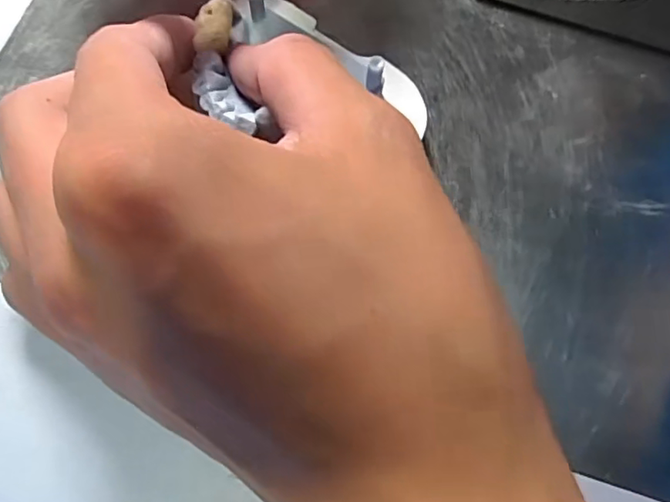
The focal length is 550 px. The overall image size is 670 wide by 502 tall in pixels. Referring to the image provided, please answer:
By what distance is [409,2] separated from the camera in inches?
8.00

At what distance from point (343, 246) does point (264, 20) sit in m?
0.108

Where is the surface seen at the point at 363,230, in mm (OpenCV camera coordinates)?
(5, -4, 97)

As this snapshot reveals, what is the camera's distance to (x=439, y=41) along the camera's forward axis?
0.649 ft

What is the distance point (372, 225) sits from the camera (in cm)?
9.8

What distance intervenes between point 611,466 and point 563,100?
13.6 centimetres

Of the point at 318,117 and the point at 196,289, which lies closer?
the point at 196,289

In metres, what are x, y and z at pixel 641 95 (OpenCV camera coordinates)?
(0.104, -0.053, 0.200)

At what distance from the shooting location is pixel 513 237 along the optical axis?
17.5 cm

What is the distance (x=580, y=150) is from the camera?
18.9 centimetres

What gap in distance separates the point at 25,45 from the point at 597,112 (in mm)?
196

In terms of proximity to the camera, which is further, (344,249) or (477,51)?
(477,51)

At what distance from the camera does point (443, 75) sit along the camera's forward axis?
0.631ft

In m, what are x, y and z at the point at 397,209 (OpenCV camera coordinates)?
(0.011, -0.008, 0.103)

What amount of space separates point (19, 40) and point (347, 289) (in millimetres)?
162

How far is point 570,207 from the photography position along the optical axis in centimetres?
18.1

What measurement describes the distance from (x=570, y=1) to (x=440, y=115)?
62 millimetres

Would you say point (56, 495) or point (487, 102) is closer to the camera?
point (56, 495)

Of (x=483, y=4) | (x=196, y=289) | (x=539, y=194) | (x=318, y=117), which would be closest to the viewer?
(x=196, y=289)

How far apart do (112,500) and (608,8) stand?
21.7 cm

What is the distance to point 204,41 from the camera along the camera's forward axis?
0.151m

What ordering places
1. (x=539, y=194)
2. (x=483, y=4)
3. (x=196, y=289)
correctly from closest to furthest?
(x=196, y=289) < (x=539, y=194) < (x=483, y=4)

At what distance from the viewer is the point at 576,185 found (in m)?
0.185
